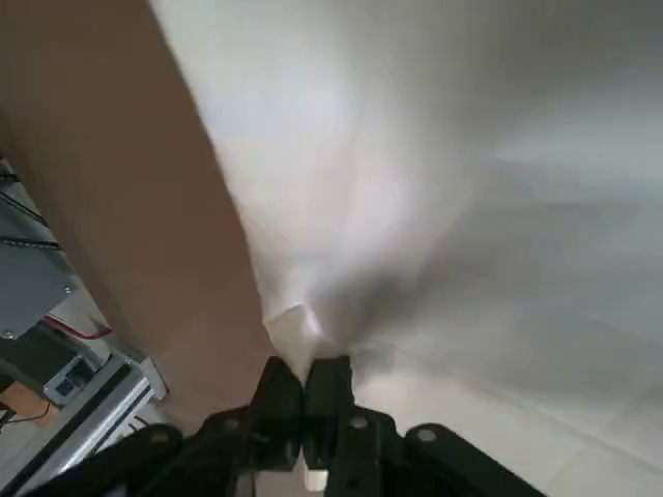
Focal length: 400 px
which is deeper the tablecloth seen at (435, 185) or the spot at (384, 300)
The spot at (384, 300).
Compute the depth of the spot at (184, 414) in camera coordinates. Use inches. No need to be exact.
17 inches.
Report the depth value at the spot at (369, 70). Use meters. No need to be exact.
0.10 meters.
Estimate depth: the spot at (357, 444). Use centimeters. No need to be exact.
9 centimeters.
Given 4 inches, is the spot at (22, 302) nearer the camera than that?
Nope.
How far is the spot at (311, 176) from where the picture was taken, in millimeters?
127 millimeters.
